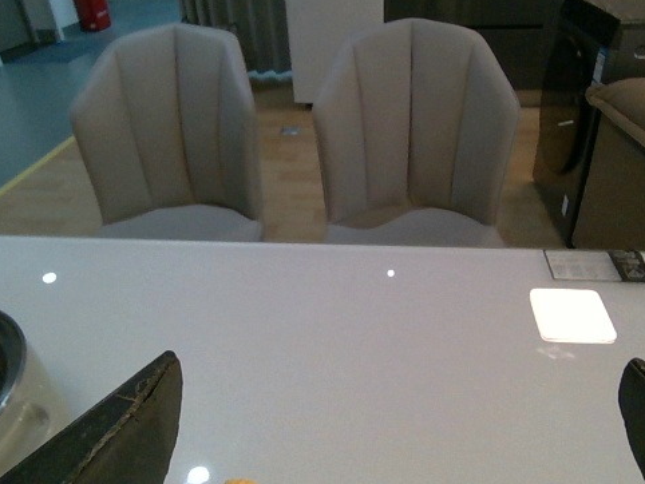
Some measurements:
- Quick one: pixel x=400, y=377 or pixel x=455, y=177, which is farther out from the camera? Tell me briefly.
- Pixel x=455, y=177 is more distant.
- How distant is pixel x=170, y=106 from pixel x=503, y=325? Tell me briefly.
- Looks like 89.6cm.
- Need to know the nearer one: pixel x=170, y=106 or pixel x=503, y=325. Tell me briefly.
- Pixel x=503, y=325 is closer.
